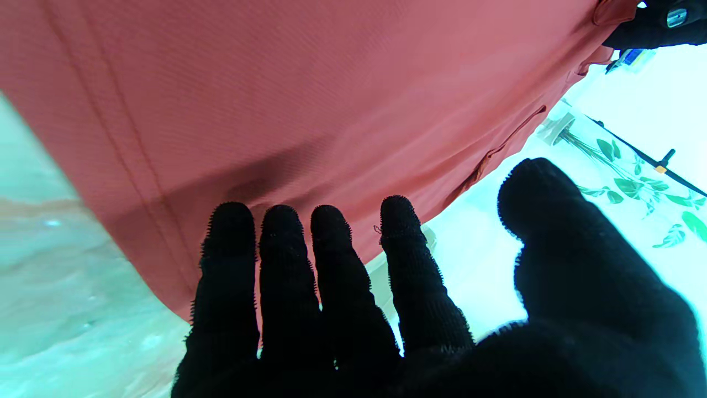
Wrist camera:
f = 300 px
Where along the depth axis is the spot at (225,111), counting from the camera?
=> 4.2 in.
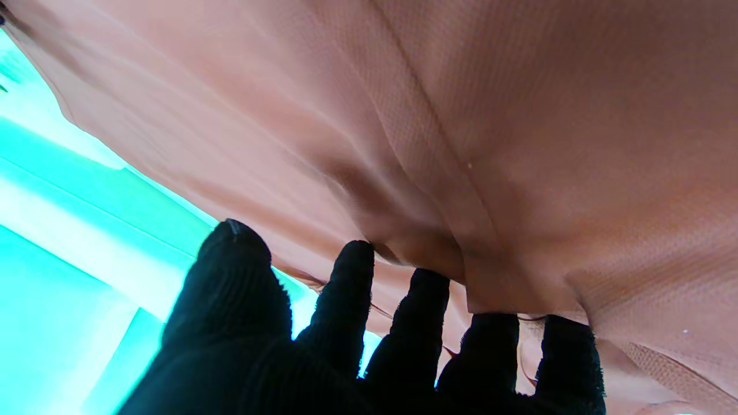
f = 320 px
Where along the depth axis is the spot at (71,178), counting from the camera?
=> 19.3 in.
